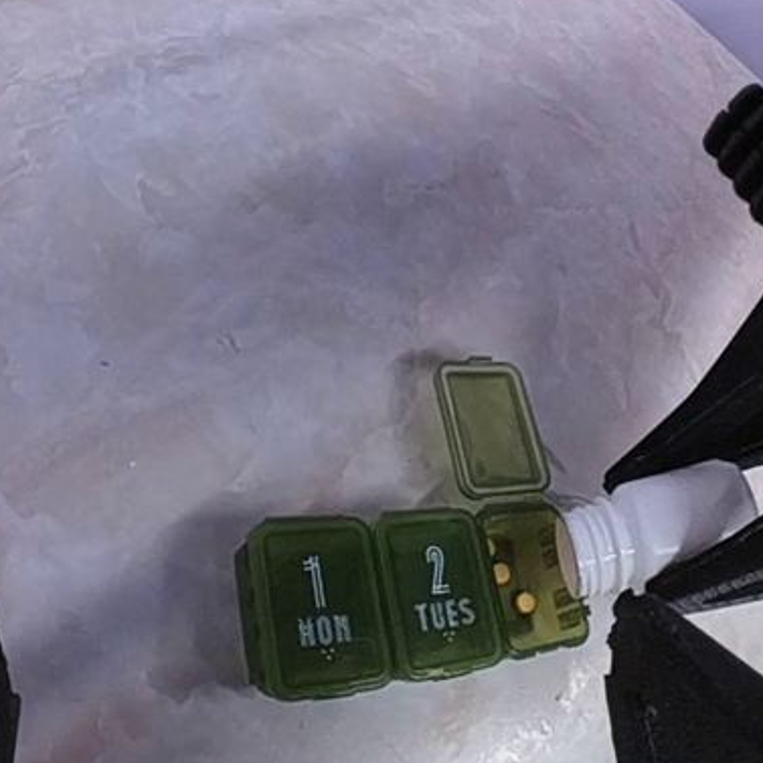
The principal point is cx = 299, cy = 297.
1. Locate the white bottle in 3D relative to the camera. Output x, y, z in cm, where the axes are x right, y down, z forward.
8.3, 5.1, 14.6
